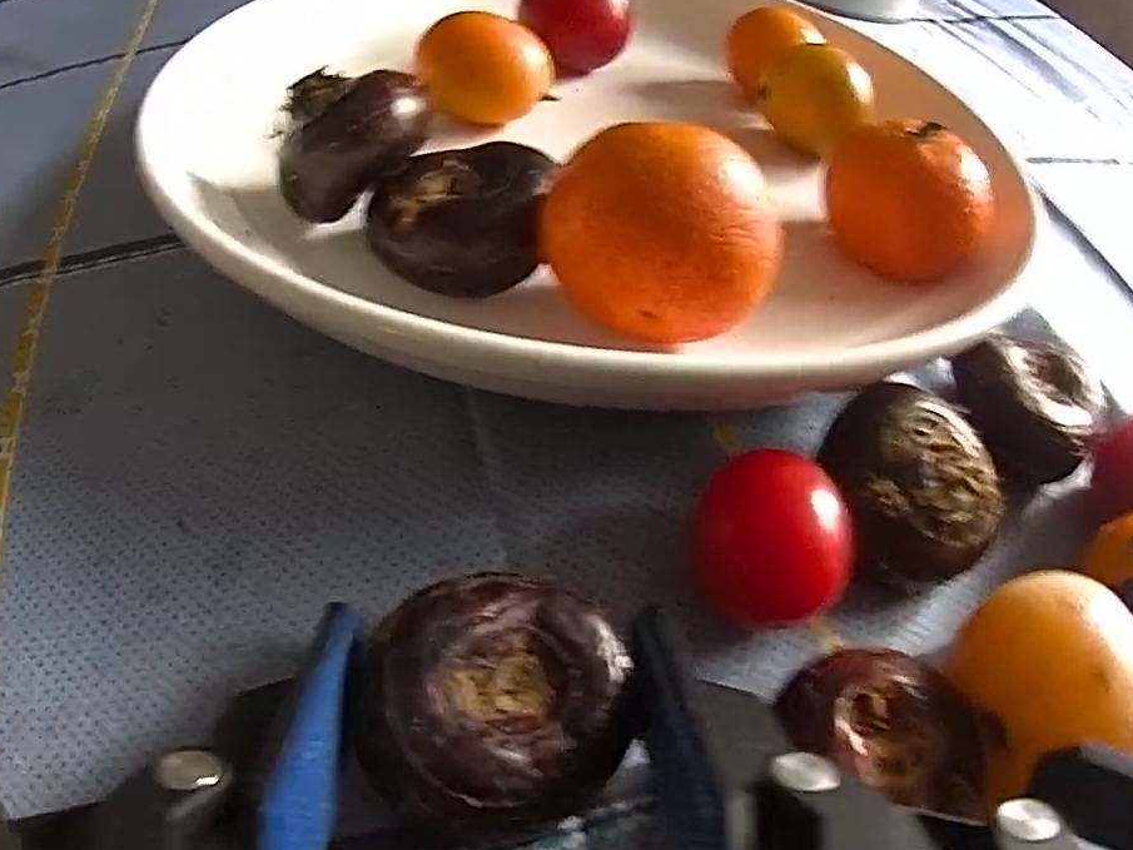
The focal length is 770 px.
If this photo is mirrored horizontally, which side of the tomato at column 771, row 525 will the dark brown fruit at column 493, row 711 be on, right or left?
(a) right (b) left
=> (a)
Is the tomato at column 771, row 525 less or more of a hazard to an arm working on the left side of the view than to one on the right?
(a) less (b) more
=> (a)
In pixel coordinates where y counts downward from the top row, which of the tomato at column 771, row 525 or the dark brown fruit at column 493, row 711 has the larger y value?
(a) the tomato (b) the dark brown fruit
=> (b)
